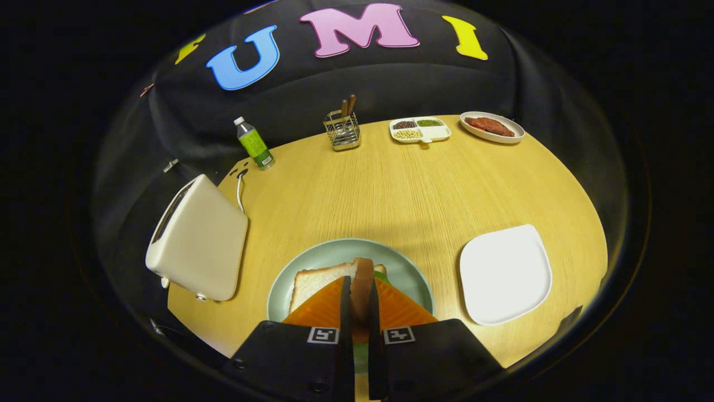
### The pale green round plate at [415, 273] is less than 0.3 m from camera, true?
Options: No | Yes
Yes

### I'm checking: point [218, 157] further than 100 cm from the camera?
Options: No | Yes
No

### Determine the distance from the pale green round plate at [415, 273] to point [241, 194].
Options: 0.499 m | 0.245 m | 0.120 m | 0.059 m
0.499 m

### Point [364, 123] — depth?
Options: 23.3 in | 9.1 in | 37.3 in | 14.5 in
23.3 in

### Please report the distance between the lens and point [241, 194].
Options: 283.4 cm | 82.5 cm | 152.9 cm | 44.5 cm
44.5 cm

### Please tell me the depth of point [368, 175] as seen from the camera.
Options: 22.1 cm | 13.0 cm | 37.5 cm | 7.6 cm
37.5 cm

